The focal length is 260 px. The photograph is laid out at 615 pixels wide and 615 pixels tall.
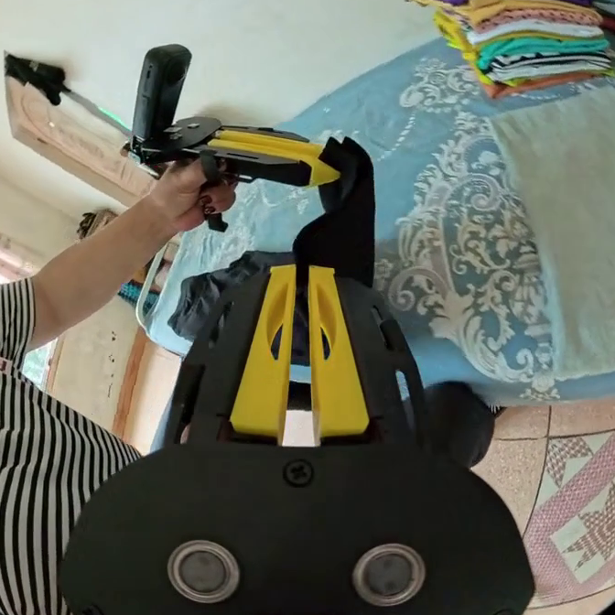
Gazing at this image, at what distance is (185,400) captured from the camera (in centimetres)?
6.8

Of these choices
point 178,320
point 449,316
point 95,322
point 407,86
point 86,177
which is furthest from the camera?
point 95,322

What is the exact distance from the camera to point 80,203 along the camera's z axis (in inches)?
76.47

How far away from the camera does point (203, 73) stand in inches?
29.80

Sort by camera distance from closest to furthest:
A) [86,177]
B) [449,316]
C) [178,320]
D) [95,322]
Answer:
1. [449,316]
2. [178,320]
3. [86,177]
4. [95,322]

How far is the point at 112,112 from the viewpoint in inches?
37.52

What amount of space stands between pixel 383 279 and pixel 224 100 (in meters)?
1.14

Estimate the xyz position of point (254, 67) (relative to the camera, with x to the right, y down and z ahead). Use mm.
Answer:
(-209, -945, 724)

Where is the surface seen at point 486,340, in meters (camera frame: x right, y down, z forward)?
(0.218, 0.046, 0.271)

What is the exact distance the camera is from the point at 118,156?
1.35 m

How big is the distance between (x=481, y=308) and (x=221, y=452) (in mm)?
339

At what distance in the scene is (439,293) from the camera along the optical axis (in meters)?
0.34

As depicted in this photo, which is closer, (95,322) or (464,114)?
(464,114)

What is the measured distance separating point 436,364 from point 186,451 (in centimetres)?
32.8

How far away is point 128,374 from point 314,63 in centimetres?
374.2

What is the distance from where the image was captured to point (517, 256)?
272 mm

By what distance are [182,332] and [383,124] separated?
86.6cm

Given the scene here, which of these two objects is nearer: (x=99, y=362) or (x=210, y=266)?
(x=210, y=266)

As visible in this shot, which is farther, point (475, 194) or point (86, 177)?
point (86, 177)

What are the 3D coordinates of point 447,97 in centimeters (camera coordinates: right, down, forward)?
(33.9, -48.0, 42.0)

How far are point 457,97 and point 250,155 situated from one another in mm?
572

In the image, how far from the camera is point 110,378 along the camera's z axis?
2715 mm

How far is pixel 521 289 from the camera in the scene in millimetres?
259
